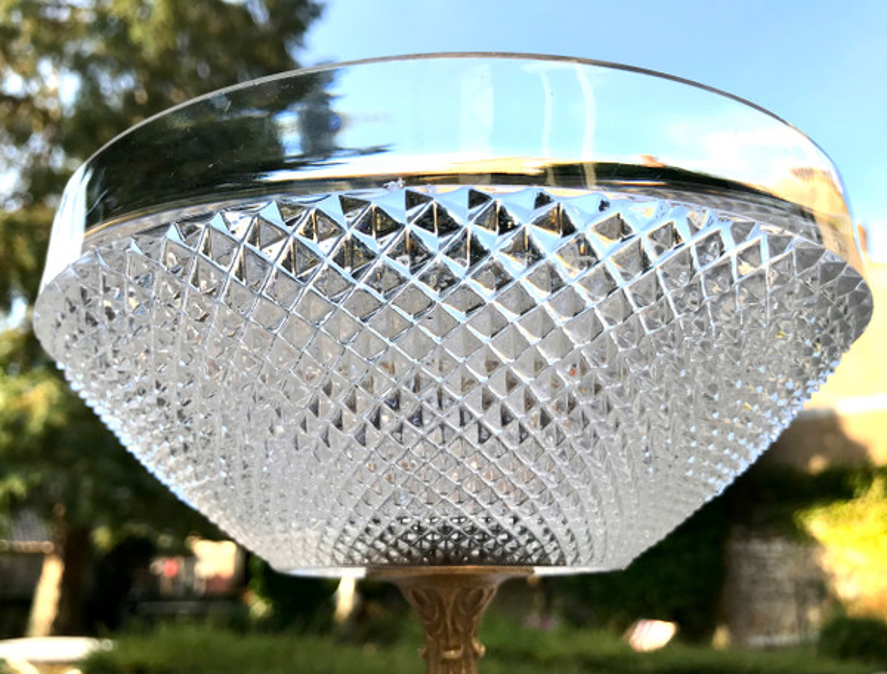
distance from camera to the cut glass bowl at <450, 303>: 35.5 centimetres.
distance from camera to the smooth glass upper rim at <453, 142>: 33.8 centimetres.
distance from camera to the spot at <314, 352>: 36.3 centimetres.
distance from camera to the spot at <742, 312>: 37.5 centimetres.
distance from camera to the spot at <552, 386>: 36.8 centimetres.
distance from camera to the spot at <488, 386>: 36.5 centimetres.
